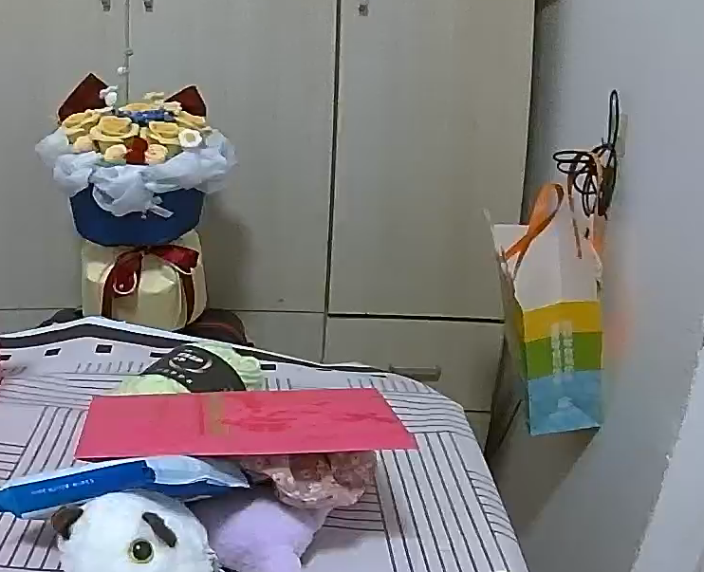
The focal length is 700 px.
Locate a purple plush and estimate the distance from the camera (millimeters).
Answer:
[263, 537], 346 millimeters

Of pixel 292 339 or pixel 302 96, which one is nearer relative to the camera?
pixel 302 96

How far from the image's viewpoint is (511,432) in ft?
4.356

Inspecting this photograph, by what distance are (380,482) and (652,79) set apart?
63.6cm

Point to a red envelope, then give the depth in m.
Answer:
[245,424], 0.374 m

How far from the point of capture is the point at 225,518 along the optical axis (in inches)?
13.96

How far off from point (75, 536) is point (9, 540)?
0.362 feet

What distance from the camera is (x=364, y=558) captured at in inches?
15.27

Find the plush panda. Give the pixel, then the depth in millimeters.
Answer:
[134, 565], 275 millimeters

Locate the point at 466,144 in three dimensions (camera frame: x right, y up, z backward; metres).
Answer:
(0.205, 0.254, -1.234)

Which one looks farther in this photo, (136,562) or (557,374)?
(557,374)

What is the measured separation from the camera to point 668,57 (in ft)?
2.482

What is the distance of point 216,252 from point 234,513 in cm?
90.6

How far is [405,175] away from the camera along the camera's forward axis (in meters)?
1.236

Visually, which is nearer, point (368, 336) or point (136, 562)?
point (136, 562)

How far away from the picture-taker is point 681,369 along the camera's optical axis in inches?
27.35

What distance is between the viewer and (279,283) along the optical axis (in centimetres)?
126.0

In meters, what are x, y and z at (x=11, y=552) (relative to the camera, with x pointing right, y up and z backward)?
(-0.192, -0.147, -0.346)

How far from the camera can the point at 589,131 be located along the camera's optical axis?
1.021m

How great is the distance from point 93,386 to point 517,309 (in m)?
0.517
